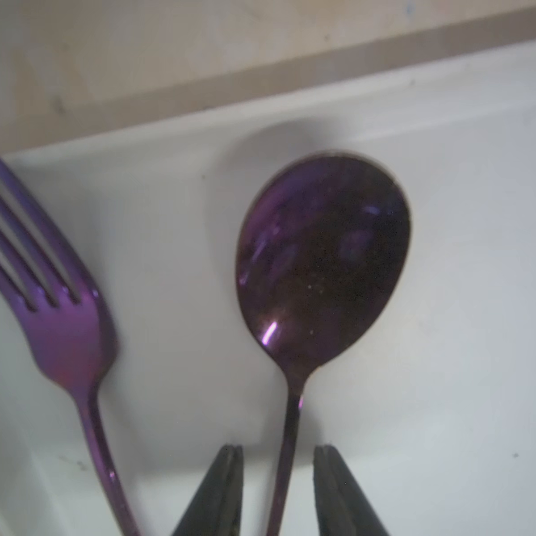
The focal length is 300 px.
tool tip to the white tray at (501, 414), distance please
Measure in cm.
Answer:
About 7 centimeters.
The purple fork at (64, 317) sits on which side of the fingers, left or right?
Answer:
Left.
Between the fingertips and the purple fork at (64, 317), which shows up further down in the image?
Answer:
The fingertips.
